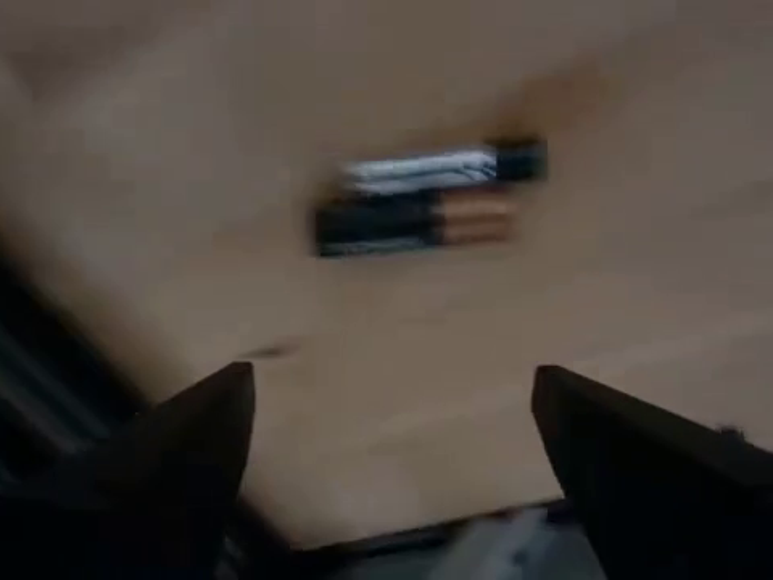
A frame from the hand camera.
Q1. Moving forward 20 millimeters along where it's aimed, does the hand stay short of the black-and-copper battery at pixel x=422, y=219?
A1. yes

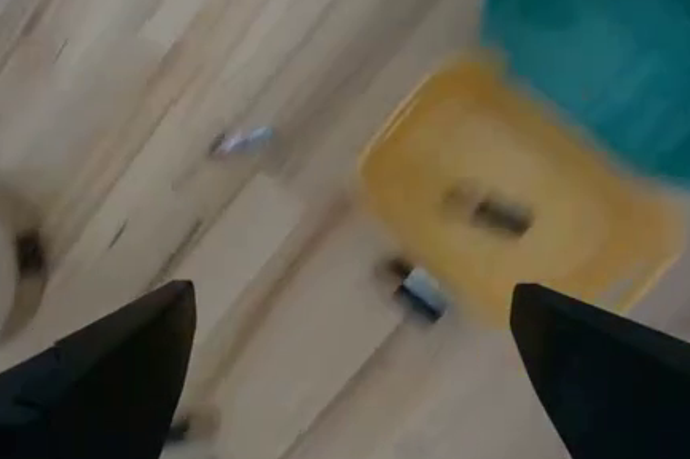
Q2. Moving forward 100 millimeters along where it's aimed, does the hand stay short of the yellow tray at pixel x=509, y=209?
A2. yes

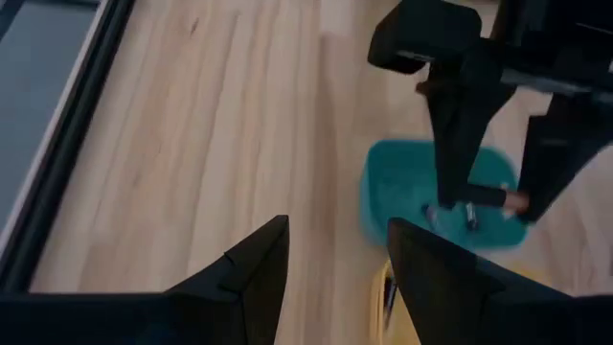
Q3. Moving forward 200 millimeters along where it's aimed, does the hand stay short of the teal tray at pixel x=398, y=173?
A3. yes

